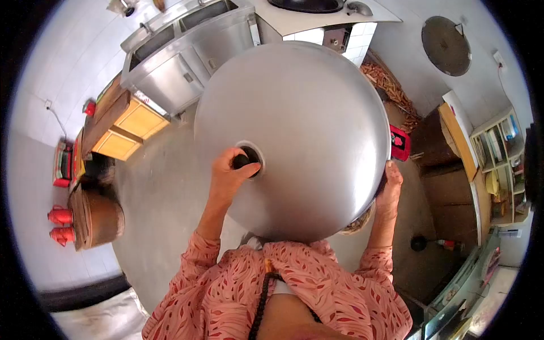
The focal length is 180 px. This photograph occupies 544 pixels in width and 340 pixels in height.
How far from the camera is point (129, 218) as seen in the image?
4.467ft

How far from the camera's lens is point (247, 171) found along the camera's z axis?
0.315m

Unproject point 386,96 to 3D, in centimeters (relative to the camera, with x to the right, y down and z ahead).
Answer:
(109.9, -69.0, 131.2)

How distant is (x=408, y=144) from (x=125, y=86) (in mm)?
2098

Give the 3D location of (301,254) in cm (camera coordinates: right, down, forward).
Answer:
(5.7, 16.4, 30.1)

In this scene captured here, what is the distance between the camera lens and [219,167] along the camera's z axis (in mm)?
300

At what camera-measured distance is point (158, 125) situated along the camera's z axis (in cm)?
137.1

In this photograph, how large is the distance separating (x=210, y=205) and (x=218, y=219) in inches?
1.21

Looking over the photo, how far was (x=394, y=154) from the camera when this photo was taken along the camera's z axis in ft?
3.366

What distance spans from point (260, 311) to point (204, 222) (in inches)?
7.53

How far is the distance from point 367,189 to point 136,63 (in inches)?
55.46

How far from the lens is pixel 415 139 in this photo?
1163mm

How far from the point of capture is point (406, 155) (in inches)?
40.04

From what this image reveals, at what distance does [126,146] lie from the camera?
136.4cm

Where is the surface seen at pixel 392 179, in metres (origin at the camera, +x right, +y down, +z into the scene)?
(0.259, 0.024, 0.309)

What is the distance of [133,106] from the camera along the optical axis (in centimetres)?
93.8
